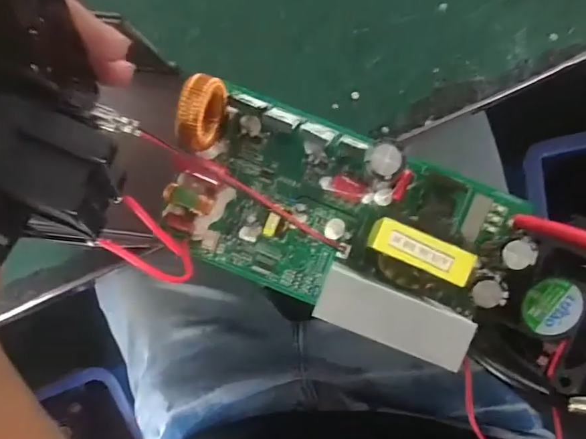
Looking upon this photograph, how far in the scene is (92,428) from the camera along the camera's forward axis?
83.2cm

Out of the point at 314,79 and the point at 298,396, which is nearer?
the point at 314,79

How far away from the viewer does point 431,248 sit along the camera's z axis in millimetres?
185

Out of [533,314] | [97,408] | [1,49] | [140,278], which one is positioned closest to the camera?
[1,49]

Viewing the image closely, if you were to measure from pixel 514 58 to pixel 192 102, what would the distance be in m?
0.166

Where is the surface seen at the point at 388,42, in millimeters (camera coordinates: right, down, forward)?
(52, -92, 240)

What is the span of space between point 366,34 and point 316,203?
0.092 m

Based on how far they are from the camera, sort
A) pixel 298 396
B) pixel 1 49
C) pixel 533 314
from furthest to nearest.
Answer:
1. pixel 298 396
2. pixel 533 314
3. pixel 1 49

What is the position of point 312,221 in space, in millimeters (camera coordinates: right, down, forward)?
(12, 2, 239)

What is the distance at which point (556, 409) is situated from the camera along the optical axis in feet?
0.597

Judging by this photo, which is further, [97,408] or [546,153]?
[97,408]

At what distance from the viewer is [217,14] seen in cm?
25.5

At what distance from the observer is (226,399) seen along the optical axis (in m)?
0.395

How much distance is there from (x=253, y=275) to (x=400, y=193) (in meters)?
0.092

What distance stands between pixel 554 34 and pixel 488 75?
0.037 m

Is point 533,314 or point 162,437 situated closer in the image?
point 533,314

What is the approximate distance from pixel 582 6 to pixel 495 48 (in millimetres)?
45

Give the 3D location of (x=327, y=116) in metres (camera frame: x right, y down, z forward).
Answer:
(0.020, -0.054, 0.244)

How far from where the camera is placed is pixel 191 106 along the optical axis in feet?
0.706

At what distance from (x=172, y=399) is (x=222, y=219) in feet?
0.839

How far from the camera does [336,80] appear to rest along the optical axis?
24.3 centimetres

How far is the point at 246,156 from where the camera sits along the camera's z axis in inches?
9.72

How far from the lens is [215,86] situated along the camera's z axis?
0.722ft
